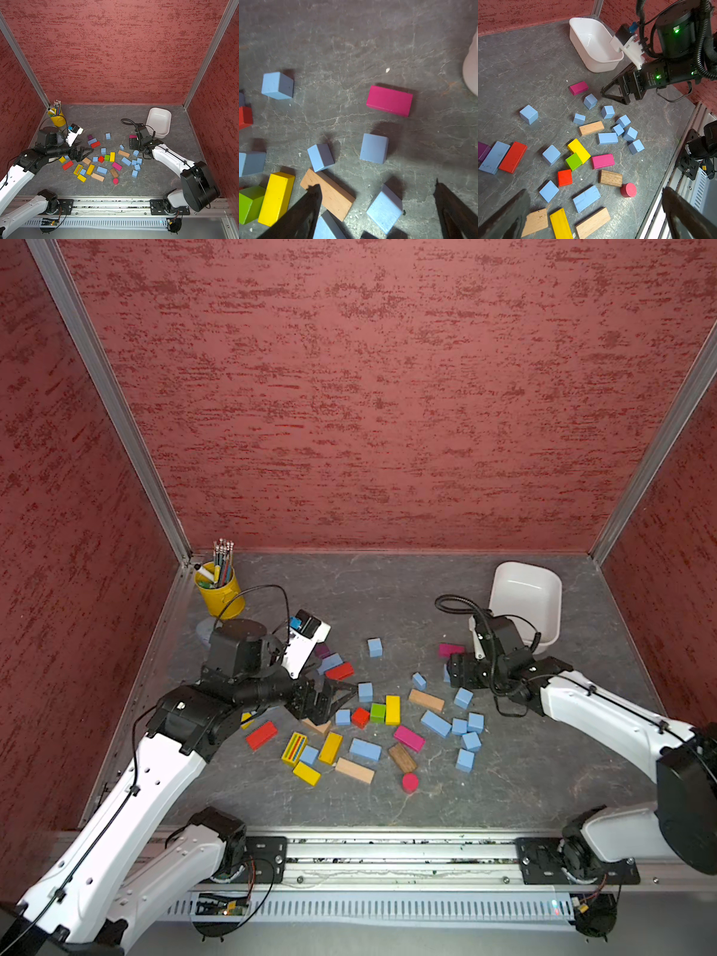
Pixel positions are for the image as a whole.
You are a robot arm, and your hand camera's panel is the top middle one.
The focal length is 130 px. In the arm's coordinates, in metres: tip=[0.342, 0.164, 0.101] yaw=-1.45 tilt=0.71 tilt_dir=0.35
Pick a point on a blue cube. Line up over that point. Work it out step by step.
Blue cube: at (384, 208)
Spot straight below the gripper: (389, 173)
Offset right in the picture ~ -0.003 m
Offset up in the picture ~ -0.030 m
Picture right, in the arm's axes = (cos(yaw), sin(yaw)) = (cos(-1.45), sin(-1.45)) = (0.121, -0.993)
Picture up, in the arm's axes = (-sin(yaw), cos(yaw)) = (0.993, 0.121)
Move = offset right * picture right + offset up * picture up = -0.003 * (0.121, -0.993) + (-0.030) * (0.993, 0.121) = (-0.030, -0.001) m
New position = tip + move = (0.342, 0.164) + (-0.030, -0.001) = (0.312, 0.163) m
Length of the move = sqrt((-0.030)**2 + (-0.001)**2) = 0.030 m
Lined up to begin with (within 0.02 m)? 0.030 >= 0.02, so no
